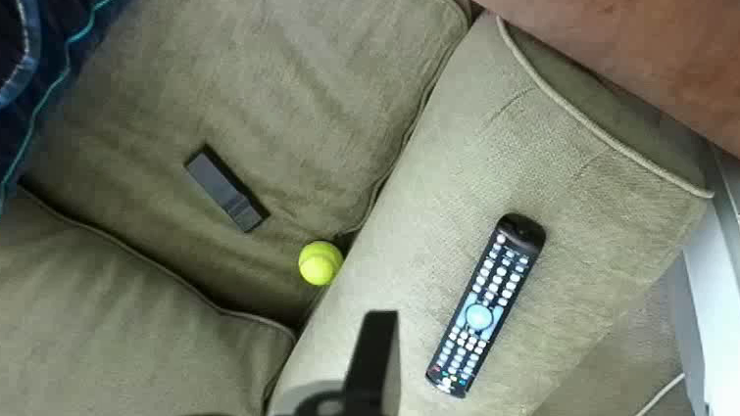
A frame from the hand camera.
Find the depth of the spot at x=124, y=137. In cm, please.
Approximately 105.3 centimeters.
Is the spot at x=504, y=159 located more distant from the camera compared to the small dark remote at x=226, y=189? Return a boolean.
false
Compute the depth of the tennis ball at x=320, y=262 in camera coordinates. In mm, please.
1013 millimeters or so.
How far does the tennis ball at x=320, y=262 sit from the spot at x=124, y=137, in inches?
About 12.6 inches, straight-line.
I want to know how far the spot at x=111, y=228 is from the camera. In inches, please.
Close to 44.1 inches.
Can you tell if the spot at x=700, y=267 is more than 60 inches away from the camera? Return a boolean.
false
